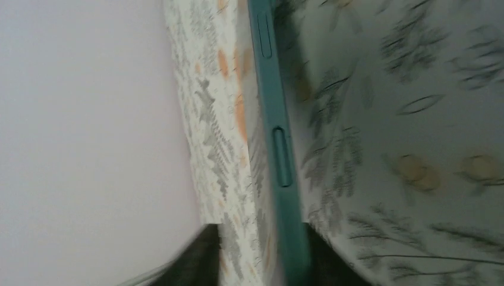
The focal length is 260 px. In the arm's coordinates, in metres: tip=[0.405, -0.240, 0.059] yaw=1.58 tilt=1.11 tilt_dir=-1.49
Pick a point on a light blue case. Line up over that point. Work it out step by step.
Light blue case: pixel (293, 238)
Spot straight below the gripper: (354, 196)
Gap right in the image ≈ 0.016 m, after correcting for the viewing angle (in raw pixels, the point is left of the landing spot)
Gap up in the image ≈ 0.014 m, after correcting for the viewing angle (in raw pixels, the point is below the landing spot)
Image right, in the arm's axes = (cos(yaw), sin(yaw)) = (cos(1.58), sin(1.58)) = (-0.009, 1.000)
Image up, in the arm's axes = (-sin(yaw), cos(yaw)) = (-1.000, -0.009)
Move = gap right · image right + gap up · image up = 0.016 · (-0.009, 1.000) + 0.014 · (-1.000, -0.009) = (-0.014, 0.016) m
New position = tip + move = (0.405, -0.240) + (-0.014, 0.016) = (0.391, -0.224) m
Length of the move = √((-0.014)² + 0.016²) = 0.021 m
Lined up before the move (within 0.02 m)? 0.021 ≥ 0.02, so no
